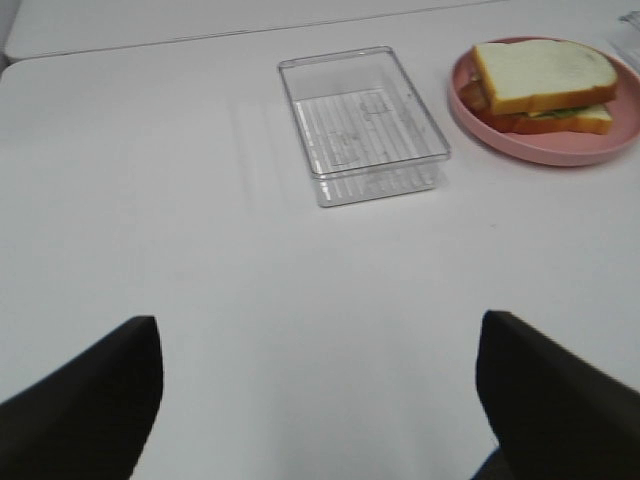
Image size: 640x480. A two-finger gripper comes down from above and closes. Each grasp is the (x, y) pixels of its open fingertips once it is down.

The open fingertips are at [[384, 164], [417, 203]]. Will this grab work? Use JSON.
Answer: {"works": true}

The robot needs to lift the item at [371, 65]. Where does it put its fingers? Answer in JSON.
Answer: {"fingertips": [[393, 128], [440, 121]]}

